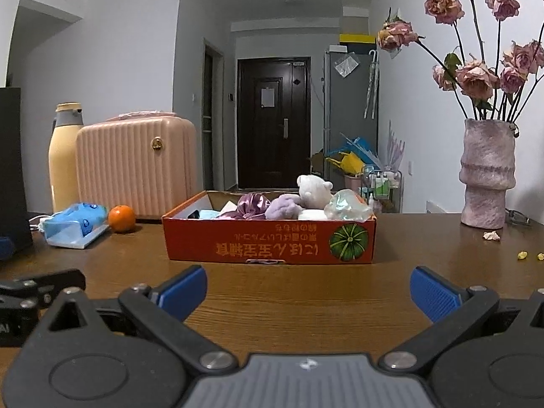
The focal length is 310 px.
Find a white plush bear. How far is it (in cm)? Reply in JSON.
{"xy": [314, 191], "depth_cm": 53.3}
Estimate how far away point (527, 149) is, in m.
0.72
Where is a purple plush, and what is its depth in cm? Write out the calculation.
Position in the image: (283, 207)
Opposite edges: (267, 207), (301, 206)
Apparent size = √((301 − 267)² + (207 − 206)²) = 34 px
True size ≈ 5.5 cm
Distance = focal length × true size ÷ apparent size = 310 × 5.5 ÷ 34 = 50.1 cm
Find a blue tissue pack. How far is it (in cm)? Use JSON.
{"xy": [74, 226], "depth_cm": 46.2}
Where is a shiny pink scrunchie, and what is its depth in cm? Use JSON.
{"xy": [252, 205], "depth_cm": 54.9}
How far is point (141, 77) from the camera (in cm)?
261.8
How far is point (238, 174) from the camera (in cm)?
510.7
